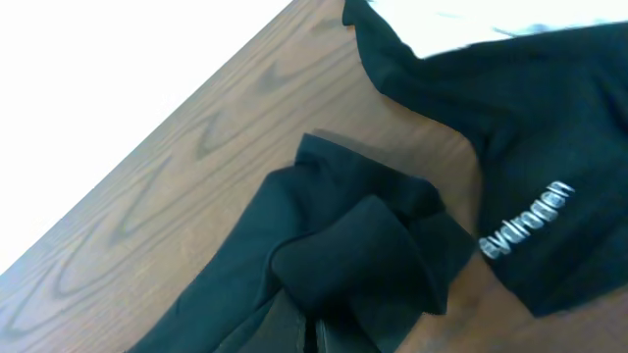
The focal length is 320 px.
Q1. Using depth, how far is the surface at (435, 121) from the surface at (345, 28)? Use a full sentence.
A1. The surface at (435, 121) and the surface at (345, 28) sit about 0.132 metres from each other.

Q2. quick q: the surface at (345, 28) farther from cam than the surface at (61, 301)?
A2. no

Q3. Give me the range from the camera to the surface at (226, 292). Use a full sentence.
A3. The depth of the surface at (226, 292) is 0.229 metres.

